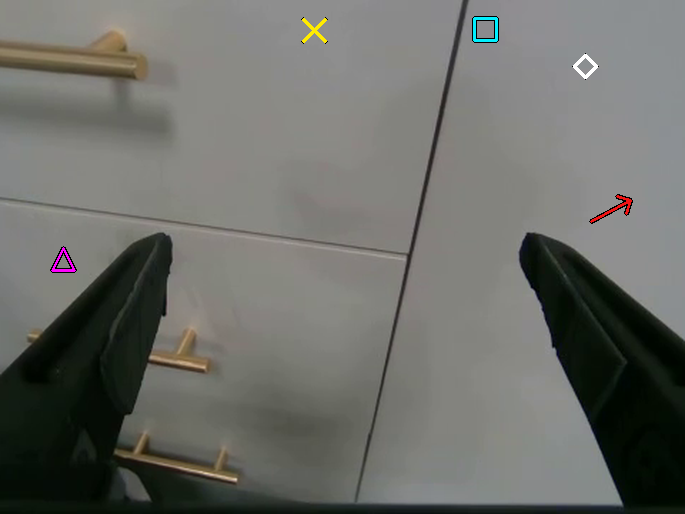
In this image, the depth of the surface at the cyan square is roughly 178 millimetres.
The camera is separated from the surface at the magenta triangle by 292 millimetres.
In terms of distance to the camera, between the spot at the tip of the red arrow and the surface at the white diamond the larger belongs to the spot at the tip of the red arrow.
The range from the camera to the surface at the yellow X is 182 millimetres.
